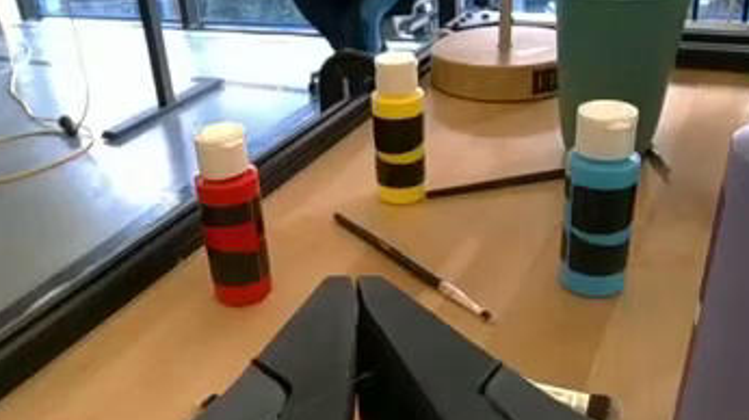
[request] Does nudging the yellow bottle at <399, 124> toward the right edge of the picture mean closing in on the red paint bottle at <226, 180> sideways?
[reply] No.
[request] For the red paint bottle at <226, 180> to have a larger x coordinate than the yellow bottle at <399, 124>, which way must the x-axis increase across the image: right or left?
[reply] Left.
